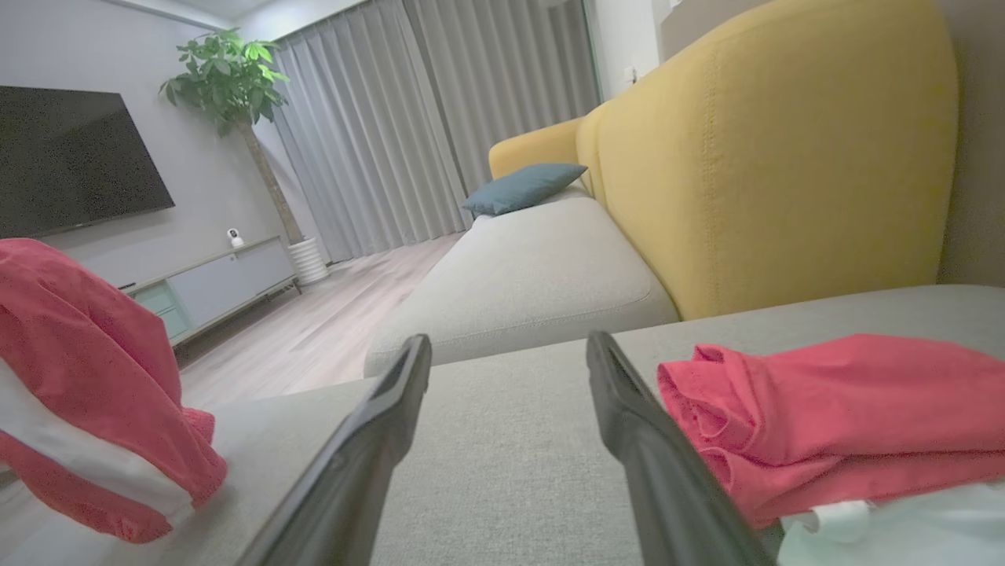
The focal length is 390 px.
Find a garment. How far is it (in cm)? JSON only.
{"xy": [106, 449], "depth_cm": 24.2}
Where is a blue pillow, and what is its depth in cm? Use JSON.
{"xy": [524, 187], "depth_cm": 168.0}
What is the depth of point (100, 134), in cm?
209.4
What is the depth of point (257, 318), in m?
2.760
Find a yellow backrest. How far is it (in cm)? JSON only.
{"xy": [776, 148], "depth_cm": 43.0}
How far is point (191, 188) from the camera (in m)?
2.705
